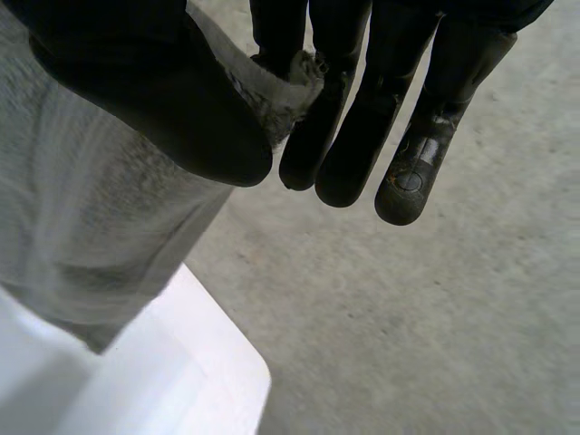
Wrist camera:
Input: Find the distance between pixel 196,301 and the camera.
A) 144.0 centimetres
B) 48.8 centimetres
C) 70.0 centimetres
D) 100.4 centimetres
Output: C
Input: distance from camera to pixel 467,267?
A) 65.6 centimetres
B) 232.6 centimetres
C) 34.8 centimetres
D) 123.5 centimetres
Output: A
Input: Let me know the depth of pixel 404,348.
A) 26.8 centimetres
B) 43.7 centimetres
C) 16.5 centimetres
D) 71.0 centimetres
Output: D
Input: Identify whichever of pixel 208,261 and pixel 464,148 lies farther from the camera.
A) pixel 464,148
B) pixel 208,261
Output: B
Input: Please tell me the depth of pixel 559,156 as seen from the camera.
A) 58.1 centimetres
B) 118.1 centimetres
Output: A
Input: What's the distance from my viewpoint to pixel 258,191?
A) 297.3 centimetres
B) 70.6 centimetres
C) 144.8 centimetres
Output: B
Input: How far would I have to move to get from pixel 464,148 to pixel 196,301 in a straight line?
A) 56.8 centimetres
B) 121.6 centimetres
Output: A
